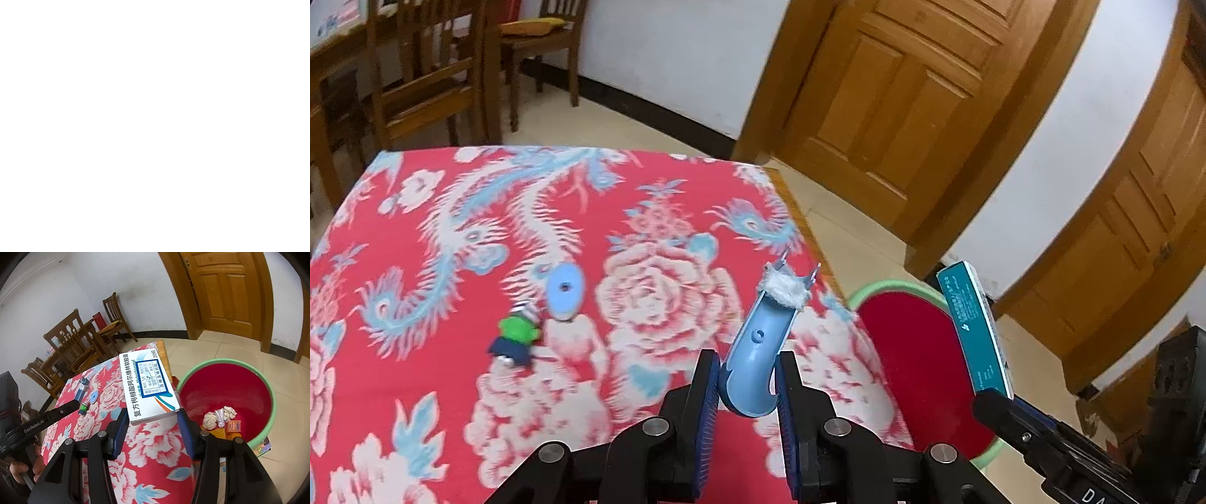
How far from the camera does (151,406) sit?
0.106m

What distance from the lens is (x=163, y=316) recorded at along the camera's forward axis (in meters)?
1.365

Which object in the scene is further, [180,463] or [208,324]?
[208,324]

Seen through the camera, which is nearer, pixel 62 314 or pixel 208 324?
pixel 208 324

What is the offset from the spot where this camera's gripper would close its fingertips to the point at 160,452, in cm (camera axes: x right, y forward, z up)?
(1.0, 4.4, -8.2)

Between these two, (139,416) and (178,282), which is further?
(178,282)

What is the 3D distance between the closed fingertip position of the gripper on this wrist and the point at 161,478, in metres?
0.117

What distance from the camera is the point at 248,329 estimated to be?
3.051ft

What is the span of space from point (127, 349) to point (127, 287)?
1.004 metres

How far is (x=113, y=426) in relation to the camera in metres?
0.083

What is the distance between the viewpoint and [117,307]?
147.7 cm

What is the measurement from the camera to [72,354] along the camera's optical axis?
970 mm

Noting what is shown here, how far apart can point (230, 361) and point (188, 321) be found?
3.672 ft

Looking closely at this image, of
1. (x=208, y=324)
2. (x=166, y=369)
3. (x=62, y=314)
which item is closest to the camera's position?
(x=166, y=369)

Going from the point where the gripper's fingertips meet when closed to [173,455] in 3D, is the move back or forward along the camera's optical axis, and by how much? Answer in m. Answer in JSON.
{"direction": "forward", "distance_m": 0.031}

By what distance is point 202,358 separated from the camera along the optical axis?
1089 millimetres

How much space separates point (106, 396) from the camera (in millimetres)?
324

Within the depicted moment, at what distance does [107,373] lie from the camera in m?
0.414

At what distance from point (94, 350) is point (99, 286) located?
1.389 metres

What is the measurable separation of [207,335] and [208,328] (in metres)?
0.111

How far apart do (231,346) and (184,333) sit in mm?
601

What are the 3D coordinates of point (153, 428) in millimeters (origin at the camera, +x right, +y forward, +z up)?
(0, 210, -88)

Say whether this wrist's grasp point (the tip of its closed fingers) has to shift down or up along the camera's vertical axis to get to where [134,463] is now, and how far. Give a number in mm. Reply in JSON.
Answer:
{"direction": "down", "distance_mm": 108}

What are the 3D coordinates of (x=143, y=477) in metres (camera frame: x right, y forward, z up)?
(-0.017, 0.148, -0.160)

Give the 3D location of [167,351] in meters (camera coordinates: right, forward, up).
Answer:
(0.159, 1.382, 0.339)

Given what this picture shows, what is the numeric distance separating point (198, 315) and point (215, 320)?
0.216 metres

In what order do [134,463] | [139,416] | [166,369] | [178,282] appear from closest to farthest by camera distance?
1. [139,416]
2. [134,463]
3. [166,369]
4. [178,282]
